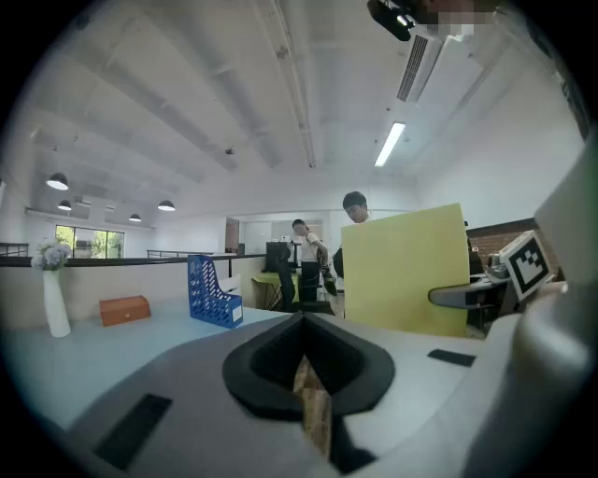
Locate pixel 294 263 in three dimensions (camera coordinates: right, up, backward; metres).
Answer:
(-0.104, -0.381, -2.301)

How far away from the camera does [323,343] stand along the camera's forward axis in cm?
8.0

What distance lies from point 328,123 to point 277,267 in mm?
2729

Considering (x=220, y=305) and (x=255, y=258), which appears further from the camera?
(x=255, y=258)

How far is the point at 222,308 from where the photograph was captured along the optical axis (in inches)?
20.52

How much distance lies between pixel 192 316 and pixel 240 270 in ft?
3.395

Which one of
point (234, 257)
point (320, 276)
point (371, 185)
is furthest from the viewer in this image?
point (371, 185)

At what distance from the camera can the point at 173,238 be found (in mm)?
4311

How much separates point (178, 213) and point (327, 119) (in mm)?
5494

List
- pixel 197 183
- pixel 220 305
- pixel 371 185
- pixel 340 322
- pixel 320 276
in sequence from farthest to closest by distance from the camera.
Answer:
pixel 197 183 > pixel 371 185 > pixel 320 276 > pixel 220 305 > pixel 340 322

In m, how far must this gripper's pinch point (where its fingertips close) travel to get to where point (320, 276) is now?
1.808

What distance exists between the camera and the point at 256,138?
2640 mm

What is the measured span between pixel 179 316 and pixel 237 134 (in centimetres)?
346.6

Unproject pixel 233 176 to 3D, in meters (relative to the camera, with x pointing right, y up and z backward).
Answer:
(-2.114, 1.992, -3.925)

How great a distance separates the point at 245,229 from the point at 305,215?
95.82 inches

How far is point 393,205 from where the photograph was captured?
3274mm

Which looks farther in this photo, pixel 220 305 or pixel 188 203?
pixel 188 203

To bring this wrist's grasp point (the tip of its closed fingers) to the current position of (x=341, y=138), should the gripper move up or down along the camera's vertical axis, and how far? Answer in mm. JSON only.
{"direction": "up", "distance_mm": 2219}

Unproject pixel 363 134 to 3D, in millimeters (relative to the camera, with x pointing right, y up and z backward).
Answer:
(1261, 2166, -2346)

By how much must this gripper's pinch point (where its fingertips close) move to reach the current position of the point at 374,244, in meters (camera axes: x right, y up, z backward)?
(0.143, 0.046, -0.163)

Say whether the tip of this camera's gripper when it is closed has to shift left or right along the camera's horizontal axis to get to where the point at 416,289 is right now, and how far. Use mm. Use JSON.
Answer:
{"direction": "right", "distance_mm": 199}

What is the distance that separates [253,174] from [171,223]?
387.4 centimetres

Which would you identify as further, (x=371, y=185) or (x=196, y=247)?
(x=196, y=247)

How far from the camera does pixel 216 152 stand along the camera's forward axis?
9.820 feet

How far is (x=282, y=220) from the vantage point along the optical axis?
5215mm

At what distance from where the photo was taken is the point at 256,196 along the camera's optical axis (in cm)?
380.0

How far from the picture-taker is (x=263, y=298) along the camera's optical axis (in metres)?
2.107
